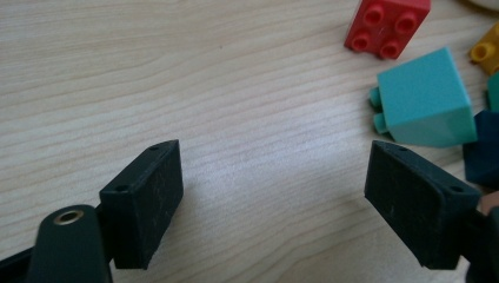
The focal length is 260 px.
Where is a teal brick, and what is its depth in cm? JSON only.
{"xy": [420, 94], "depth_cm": 10.7}
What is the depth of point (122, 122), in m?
0.12
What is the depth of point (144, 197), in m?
0.07
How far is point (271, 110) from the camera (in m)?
0.13
